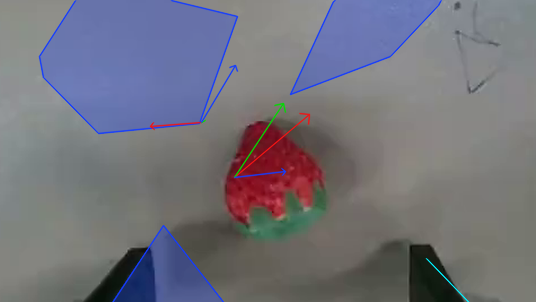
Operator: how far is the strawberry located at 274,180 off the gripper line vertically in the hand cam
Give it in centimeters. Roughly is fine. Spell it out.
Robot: Up by three centimetres
